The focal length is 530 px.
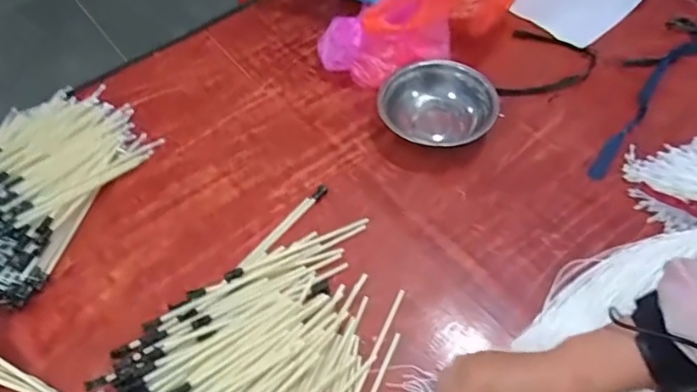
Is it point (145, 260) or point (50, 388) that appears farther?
point (145, 260)

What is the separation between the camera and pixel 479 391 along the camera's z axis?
45.3cm

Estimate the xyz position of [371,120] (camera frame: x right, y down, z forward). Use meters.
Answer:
(0.032, -0.113, 0.800)

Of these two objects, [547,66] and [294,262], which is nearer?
[294,262]

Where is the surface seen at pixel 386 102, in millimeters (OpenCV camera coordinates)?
(53, -134, 769)

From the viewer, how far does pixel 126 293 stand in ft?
2.151

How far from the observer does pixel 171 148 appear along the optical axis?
0.789 metres

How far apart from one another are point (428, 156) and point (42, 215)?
0.528 meters

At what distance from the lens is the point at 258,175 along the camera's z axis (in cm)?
76.0

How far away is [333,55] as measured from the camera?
83.9 cm

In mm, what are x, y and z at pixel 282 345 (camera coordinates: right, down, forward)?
(-73, 164, 578)

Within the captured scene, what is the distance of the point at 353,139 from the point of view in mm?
789

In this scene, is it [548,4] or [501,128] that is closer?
[501,128]

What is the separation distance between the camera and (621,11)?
1.065 m

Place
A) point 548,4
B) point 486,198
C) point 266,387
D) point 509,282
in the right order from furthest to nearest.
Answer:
point 548,4 → point 486,198 → point 509,282 → point 266,387

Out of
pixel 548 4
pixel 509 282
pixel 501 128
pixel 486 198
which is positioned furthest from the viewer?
pixel 548 4

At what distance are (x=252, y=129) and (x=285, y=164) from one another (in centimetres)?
8.4

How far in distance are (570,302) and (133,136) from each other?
64.5 centimetres

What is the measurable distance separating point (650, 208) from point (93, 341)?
70.7cm

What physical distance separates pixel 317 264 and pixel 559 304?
0.286 m

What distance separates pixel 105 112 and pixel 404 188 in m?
0.482

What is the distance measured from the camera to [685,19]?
0.890m

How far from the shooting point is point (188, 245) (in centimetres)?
70.1
